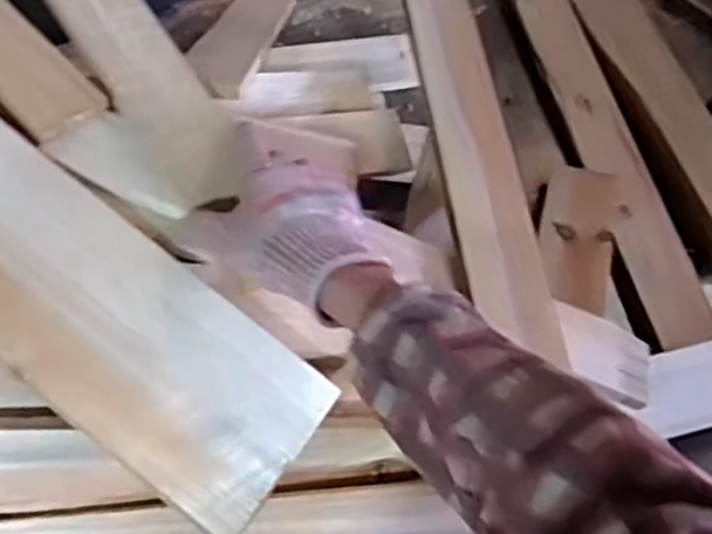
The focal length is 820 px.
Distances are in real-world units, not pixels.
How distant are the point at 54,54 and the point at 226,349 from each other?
261 mm

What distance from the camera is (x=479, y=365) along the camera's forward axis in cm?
44.7

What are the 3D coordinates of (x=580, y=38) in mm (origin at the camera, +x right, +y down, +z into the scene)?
(275, -284, 1038)

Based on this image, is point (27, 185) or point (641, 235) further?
point (641, 235)

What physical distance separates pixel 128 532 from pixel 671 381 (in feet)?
1.578

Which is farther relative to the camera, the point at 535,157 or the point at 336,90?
the point at 535,157

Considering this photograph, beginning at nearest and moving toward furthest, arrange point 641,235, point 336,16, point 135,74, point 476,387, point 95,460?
point 476,387 → point 95,460 → point 135,74 → point 641,235 → point 336,16

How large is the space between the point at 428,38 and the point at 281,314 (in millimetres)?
338

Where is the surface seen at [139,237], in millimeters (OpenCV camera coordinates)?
(-155, -21, 575)

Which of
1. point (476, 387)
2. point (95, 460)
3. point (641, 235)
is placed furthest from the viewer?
point (641, 235)

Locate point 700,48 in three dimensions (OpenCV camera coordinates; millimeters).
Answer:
(418, -268, 1040)

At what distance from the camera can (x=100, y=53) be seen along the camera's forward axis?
2.052 ft

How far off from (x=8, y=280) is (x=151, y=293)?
0.095m

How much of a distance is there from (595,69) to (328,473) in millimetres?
629

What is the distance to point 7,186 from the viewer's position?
0.557 m

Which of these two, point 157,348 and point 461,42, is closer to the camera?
point 157,348

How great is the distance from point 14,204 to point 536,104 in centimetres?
64.3

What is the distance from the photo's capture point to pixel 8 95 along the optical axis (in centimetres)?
57.9

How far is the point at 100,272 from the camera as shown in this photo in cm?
55.4

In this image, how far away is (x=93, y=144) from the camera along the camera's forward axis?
0.590 meters

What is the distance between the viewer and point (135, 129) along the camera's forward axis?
1.984 ft

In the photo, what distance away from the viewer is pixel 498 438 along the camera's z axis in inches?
16.80

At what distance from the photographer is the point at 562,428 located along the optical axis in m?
0.404
